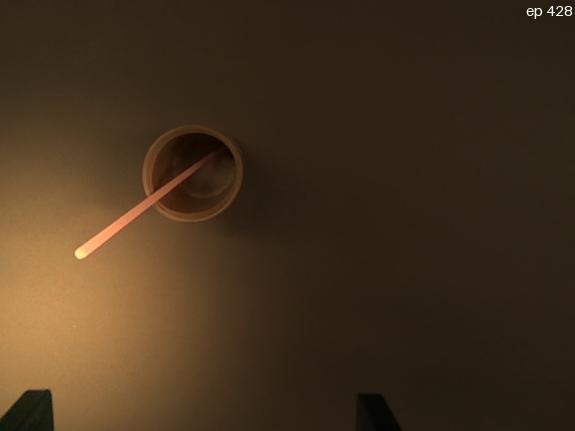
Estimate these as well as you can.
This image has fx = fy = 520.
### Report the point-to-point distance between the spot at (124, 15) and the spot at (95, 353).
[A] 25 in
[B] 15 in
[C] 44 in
B

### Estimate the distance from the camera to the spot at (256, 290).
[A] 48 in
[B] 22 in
B

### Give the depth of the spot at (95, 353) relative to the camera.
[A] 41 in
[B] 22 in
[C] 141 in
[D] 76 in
B

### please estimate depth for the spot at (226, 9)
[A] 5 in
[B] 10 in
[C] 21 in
C

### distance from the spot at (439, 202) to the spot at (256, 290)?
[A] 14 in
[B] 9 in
B

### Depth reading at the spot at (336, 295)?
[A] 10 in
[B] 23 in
B

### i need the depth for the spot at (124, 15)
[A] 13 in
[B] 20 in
B

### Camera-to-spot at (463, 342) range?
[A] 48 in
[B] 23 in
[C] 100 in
B

